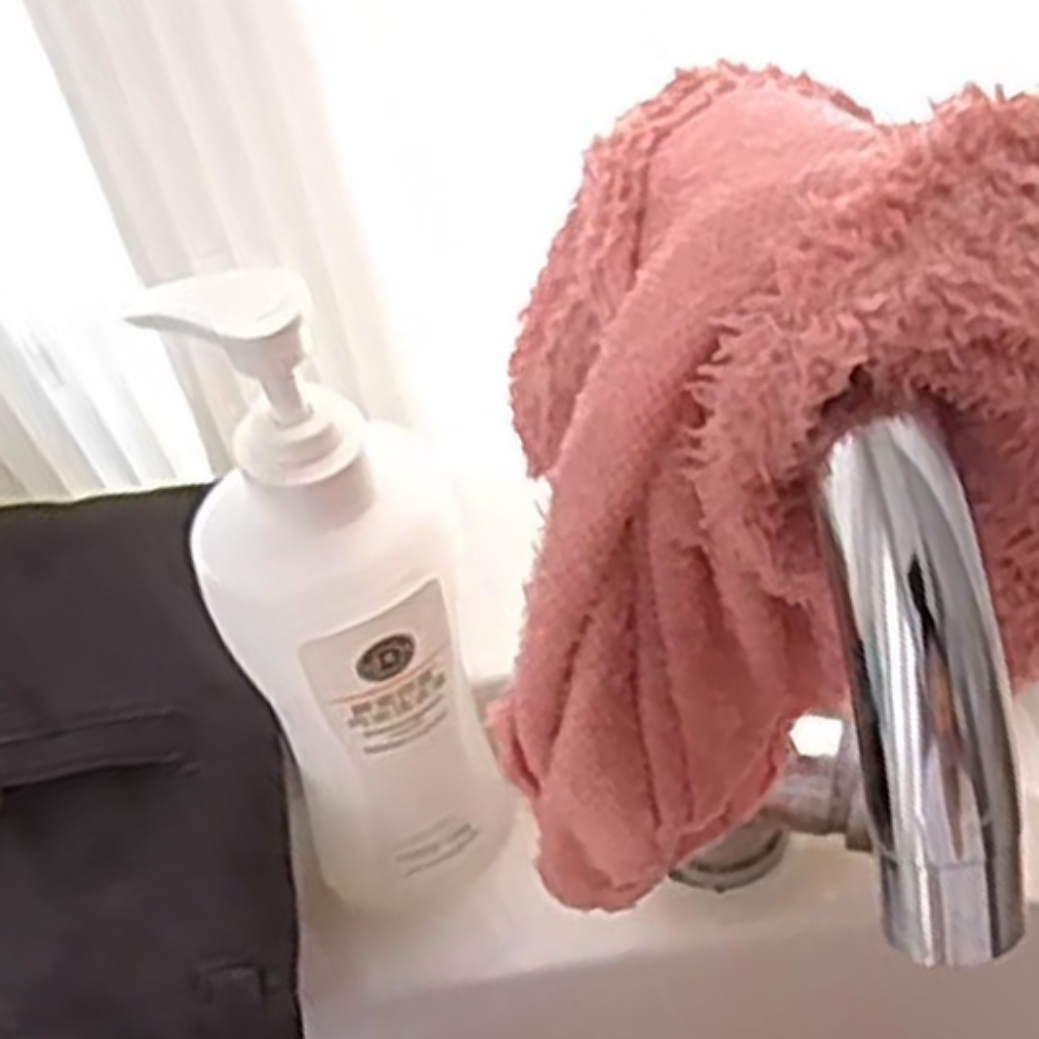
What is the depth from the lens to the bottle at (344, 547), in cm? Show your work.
Opposite edges: (250, 270), (425, 902)
Real size across the line of sight ≈ 17.6 cm
Size in the image = √((425 - 250)² + (902 - 270)²) = 656 px
Focal length ≈ 1540 px
Depth = focal length · real size / size in the image = 1540 · 17.6 / 656 = 41.3 cm
